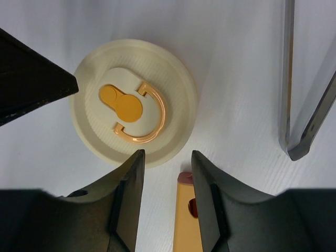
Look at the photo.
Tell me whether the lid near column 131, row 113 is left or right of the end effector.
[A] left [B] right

[A]

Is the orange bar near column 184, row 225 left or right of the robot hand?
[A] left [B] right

[B]

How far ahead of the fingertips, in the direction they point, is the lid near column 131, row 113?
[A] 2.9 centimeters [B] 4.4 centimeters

[B]

